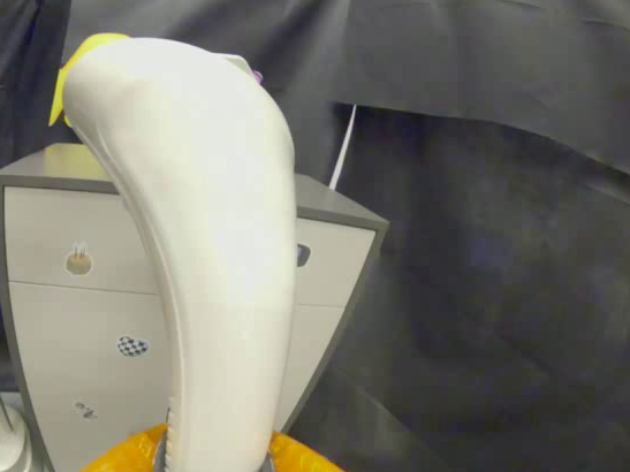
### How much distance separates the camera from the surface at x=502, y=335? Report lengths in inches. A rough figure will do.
27

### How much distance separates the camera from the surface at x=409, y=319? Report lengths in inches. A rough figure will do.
35

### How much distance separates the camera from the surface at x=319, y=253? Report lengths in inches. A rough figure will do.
21

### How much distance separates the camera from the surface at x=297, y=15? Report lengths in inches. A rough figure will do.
38

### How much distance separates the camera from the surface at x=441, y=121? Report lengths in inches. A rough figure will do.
33

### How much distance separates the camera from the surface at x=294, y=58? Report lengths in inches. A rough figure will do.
40

